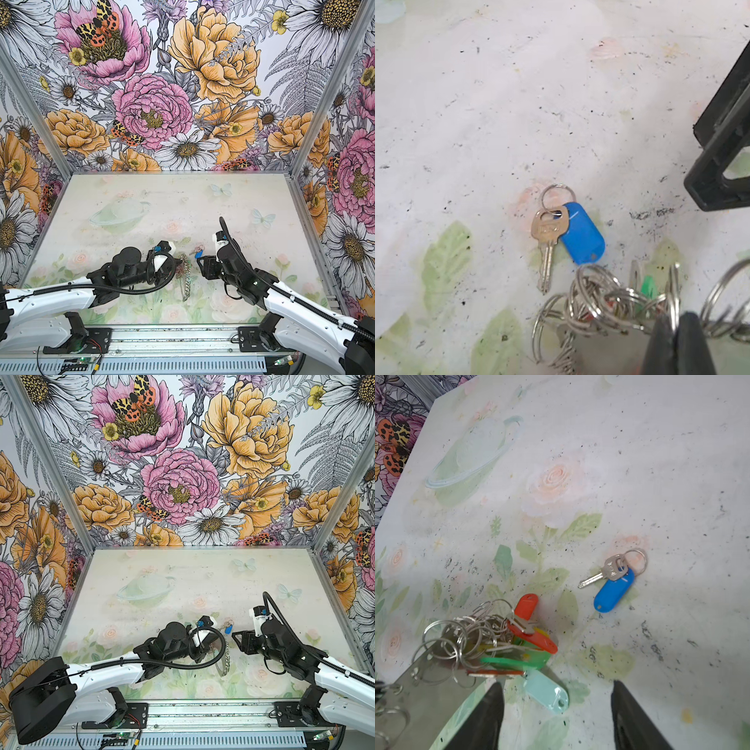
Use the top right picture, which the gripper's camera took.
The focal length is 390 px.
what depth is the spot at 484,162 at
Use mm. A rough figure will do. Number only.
330
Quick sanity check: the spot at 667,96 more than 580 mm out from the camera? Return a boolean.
false
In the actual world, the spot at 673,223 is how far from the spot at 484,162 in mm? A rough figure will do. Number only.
151
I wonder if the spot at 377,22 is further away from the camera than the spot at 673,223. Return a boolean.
true
